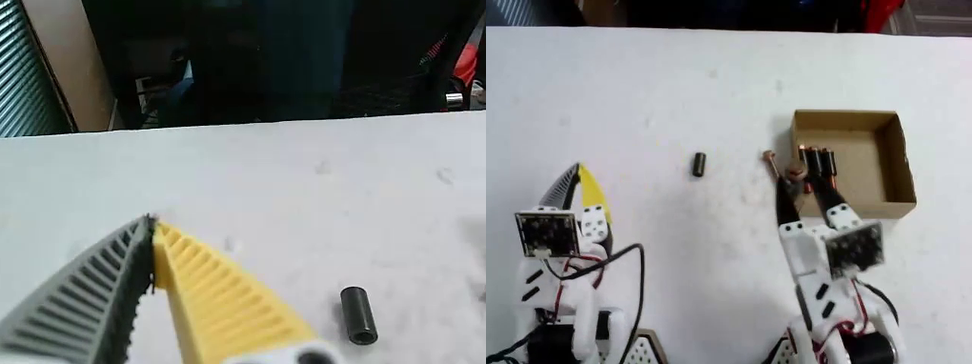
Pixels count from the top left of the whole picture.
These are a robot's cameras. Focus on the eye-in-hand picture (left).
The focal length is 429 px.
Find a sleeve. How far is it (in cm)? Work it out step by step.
Position in the image: (359, 314)
Endpoints: (343, 320), (371, 312)
Span in the image = sqrt((371 - 343)^2 + (320 - 312)^2) = 29 px
Actual span ≈ 1.9 cm
Distance = focal length * actual span / span in the image = 429 * 1.9 / 29 = 28.1 cm
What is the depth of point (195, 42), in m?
0.65
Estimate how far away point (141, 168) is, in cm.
48.6
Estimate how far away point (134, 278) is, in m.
0.10
